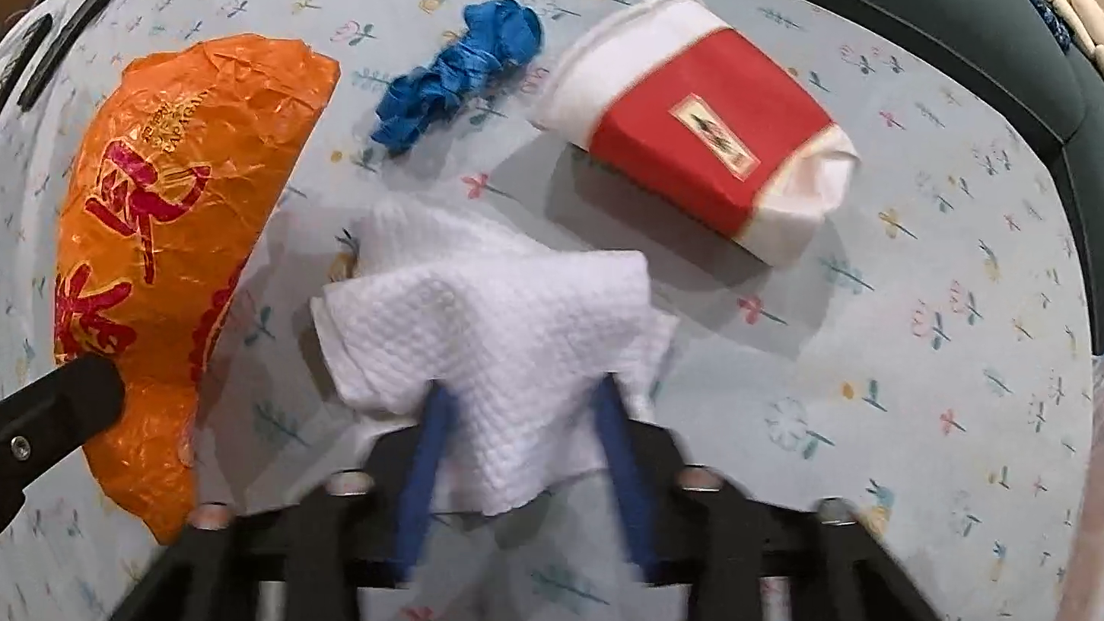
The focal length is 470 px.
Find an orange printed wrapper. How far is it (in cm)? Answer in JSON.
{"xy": [182, 166], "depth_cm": 8.7}
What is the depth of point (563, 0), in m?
0.191
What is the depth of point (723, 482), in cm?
7.3
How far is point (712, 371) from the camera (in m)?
0.131
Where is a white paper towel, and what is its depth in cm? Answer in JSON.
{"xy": [457, 300], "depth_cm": 11.5}
